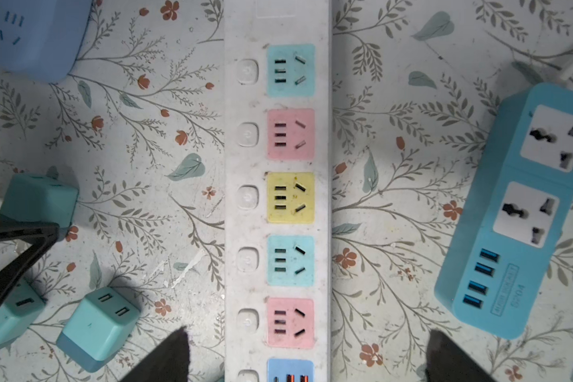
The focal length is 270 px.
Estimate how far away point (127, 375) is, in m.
0.071
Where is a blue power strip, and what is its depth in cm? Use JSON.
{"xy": [521, 215], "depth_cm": 18.3}
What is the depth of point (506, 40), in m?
0.206
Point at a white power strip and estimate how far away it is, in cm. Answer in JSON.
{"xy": [279, 20], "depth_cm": 19.1}
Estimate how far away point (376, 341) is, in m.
0.219
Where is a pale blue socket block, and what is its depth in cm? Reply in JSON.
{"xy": [8, 16], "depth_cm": 20.7}
